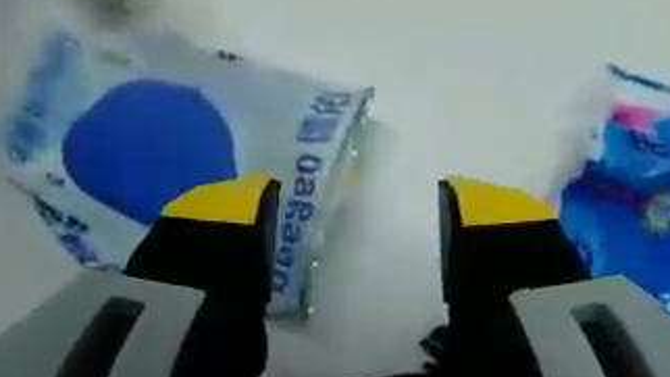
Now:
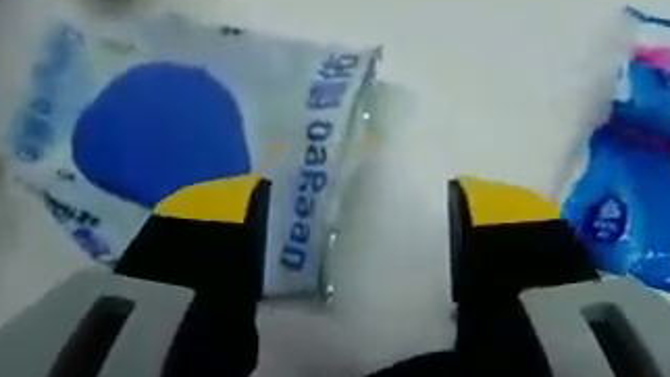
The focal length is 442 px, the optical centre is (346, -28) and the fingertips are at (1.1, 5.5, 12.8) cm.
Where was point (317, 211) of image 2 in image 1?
[302, 238]
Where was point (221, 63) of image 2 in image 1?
[216, 87]
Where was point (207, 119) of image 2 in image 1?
[198, 140]
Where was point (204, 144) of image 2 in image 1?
[195, 164]
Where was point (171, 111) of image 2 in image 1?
[164, 128]
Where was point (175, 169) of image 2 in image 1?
[167, 183]
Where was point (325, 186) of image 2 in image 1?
[311, 216]
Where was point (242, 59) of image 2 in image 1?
[237, 85]
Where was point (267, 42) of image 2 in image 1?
[262, 71]
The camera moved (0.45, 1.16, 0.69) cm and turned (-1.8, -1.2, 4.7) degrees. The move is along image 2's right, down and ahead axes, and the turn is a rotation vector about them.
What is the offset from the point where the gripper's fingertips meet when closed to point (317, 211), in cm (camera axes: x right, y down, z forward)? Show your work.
Same point in image 1: (302, 238)
Lens distortion: noticeable, but triangulation still works here
With the camera's turn undone = (302, 238) rotated by (1.8, 1.2, -4.7) degrees = (333, 221)
Shift in x = 333 − 317 = 16 px
Pixels from centre = 333 − 346 = -13 px
Depth = (focal length × move right − pixels from centre × move ahead) ÷ shift = (442 × 0.45 − (-13) × 0.69) ÷ 16 = (198.9 − (-8.97)) ÷ 16 = 207.87 ÷ 16 = 13.0 cm
Right of the camera ≈ -0.9 cm
Down from the camera ≈ 7.8 cm
From the fingertips = (right, down, depth) − fingertips = (-0.9, 7.8, 13.0) − (1.1, 5.5, 12.8) = (-2.0, 2.3, 0.2) cm
Between the fingers? no
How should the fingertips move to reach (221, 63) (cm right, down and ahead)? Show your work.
Same point in image 1: (216, 87)
Lens distortion: too large to triangulate
Depth by eye ≈ 20.3 cm
Right of the camera ≈ -6.0 cm
Down from the camera ≈ 4.4 cm
From the fingertips = (right, down, depth) − fingertips = (-6.0, 4.4, 20.3) − (1.1, 5.5, 12.8) = (-7.1, -1.1, 7.5) cm
Between the fingers? no
